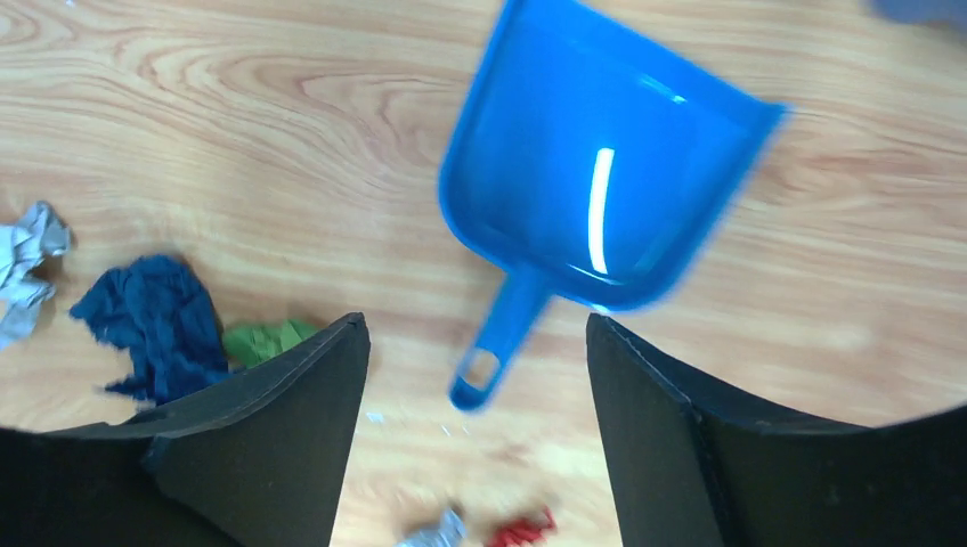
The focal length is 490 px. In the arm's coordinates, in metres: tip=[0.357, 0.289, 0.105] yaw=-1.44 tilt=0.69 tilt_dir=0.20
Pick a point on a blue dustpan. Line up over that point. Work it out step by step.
Blue dustpan: at (606, 145)
Where the gripper would land: (480, 273)
Gap right in the image ≈ 0.057 m
Gap up in the image ≈ 0.059 m
Image right, in the arm's axes = (cos(yaw), sin(yaw)) = (cos(-1.44), sin(-1.44)) = (0.130, -0.991)
Image up, in the arm's axes = (-sin(yaw), cos(yaw)) = (0.991, 0.130)
Move = gap right × image right + gap up × image up = 0.057 × (0.130, -0.991) + 0.059 × (0.991, 0.130) = (0.066, -0.049) m
Goal = tip + move = (0.357, 0.289) + (0.066, -0.049) = (0.423, 0.240) m
Length of the move = √(0.066² + (-0.049)²) = 0.082 m
Lined up already (within 0.02 m)? 0.082 ≥ 0.02, so no
